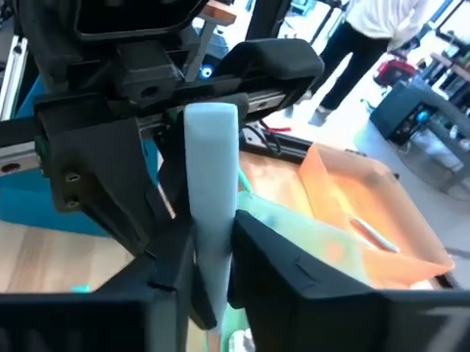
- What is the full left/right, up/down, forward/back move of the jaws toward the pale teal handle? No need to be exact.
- Left by 0.00 m, up by 0.01 m, back by 0.01 m.
